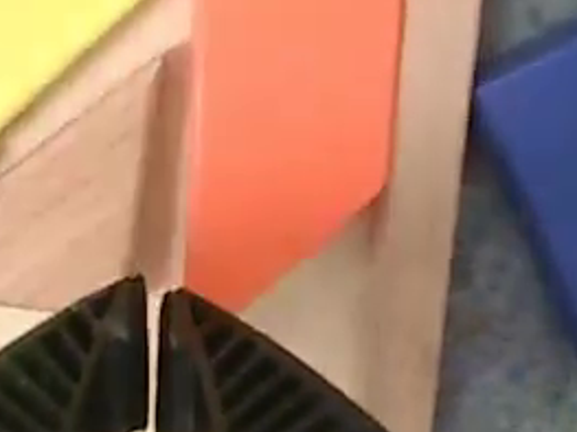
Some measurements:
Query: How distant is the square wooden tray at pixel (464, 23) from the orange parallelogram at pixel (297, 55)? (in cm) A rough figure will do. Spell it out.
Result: two centimetres
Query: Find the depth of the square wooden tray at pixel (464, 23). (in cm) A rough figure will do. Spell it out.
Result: twelve centimetres
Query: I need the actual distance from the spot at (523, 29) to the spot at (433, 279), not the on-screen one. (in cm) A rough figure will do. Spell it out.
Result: four centimetres
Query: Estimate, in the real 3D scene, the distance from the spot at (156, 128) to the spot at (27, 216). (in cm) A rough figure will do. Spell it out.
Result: two centimetres
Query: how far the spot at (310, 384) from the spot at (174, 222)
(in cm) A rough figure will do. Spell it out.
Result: three centimetres
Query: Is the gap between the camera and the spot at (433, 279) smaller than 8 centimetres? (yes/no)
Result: no
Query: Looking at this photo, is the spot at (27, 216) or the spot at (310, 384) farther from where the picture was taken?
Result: the spot at (27, 216)
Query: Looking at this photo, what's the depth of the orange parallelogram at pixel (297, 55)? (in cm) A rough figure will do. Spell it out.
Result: twelve centimetres
